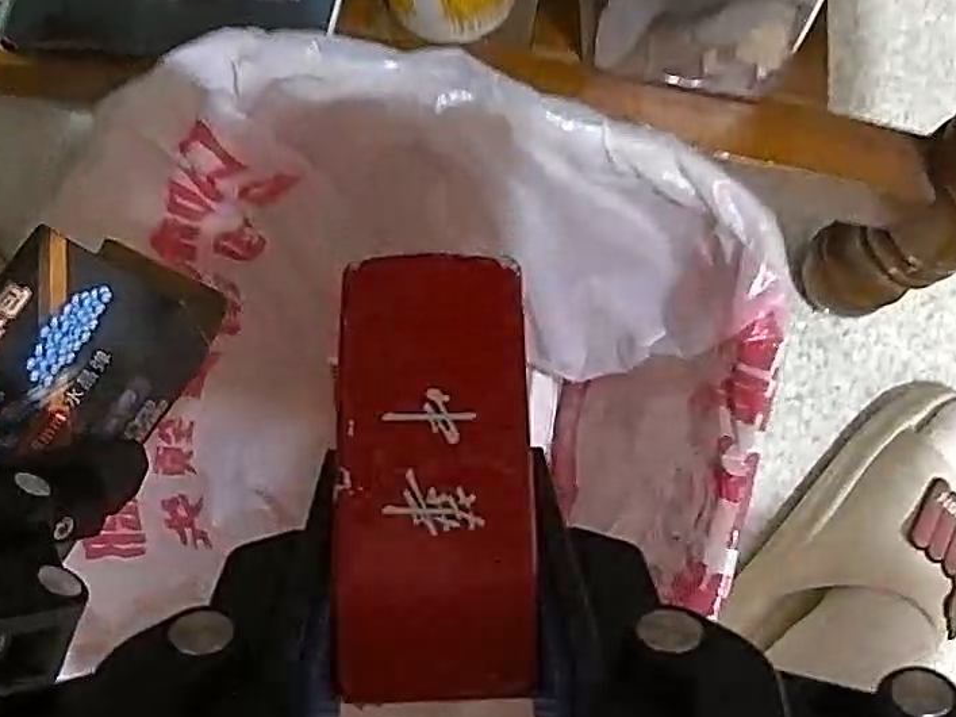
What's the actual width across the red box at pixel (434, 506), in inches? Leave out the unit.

0.9

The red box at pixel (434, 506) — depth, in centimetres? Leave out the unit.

9.3

